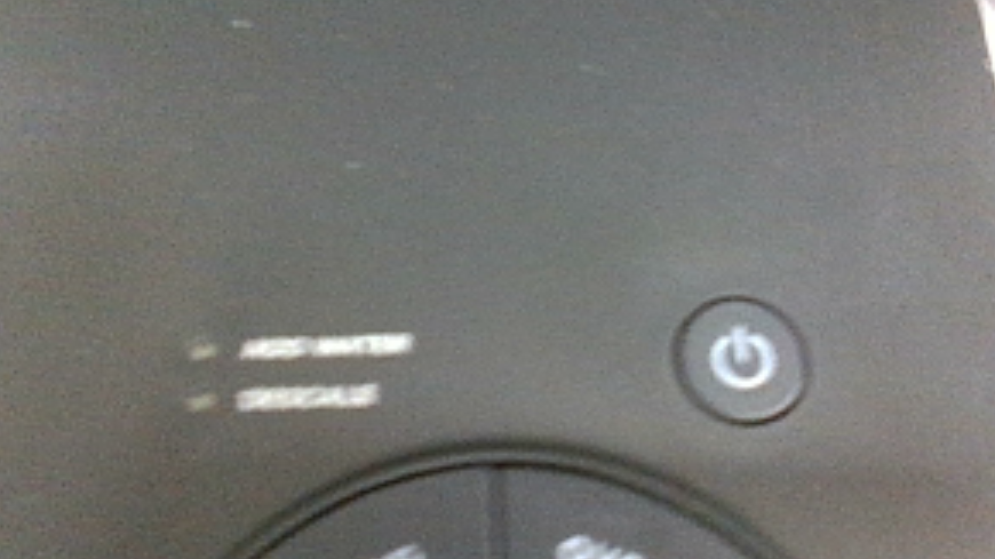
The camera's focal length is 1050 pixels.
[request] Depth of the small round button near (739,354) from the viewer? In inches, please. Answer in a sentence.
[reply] From the viewpoint of this photo, the small round button near (739,354) is 3.9 in away.
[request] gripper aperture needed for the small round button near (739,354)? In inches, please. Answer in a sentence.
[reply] From the image, the width of the small round button near (739,354) is estimated at 0.5 in.
